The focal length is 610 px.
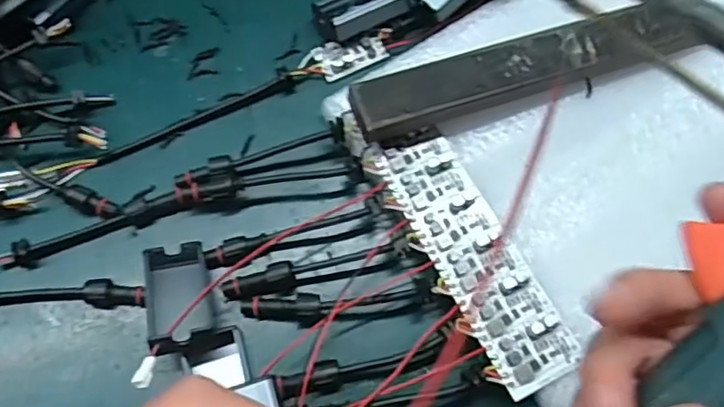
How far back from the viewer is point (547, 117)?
0.338 m

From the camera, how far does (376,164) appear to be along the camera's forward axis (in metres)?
0.322

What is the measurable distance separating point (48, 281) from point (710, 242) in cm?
29.0

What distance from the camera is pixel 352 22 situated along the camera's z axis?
13.74 inches

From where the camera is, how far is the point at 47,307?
30.0cm

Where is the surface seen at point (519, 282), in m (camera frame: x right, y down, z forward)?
(0.075, 0.038, 0.300)

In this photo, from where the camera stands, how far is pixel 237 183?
0.312 m

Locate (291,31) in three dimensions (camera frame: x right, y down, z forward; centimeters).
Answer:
(-4.3, -10.5, 36.6)

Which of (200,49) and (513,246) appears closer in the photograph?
(513,246)

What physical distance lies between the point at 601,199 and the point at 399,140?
109mm

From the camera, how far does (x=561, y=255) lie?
313 mm

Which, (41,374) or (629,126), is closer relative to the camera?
(41,374)

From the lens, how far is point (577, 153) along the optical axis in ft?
1.094

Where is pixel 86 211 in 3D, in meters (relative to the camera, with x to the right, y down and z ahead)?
(-0.145, 0.004, 0.312)

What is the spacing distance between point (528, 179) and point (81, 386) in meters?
0.248

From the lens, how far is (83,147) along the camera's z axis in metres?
0.314

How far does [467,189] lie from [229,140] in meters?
0.134

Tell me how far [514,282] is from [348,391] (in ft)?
0.316

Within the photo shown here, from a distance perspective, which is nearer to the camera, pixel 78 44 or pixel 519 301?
pixel 519 301

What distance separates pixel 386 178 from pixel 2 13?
0.758 ft

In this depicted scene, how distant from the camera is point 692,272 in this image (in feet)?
0.657
